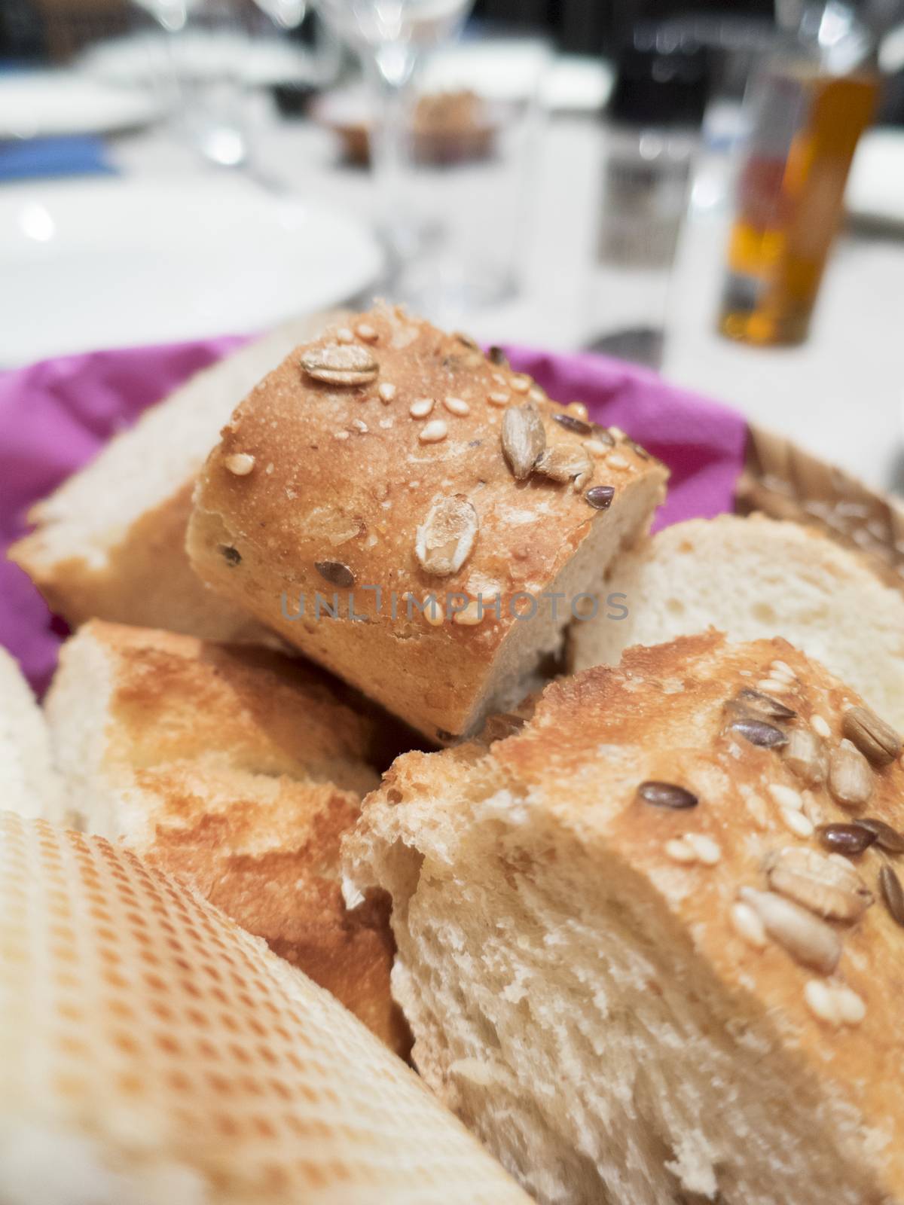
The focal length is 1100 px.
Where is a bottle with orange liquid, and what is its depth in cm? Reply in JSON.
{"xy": [793, 180], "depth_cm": 59.8}
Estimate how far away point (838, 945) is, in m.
0.242
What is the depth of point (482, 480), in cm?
30.3
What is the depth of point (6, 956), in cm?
21.1
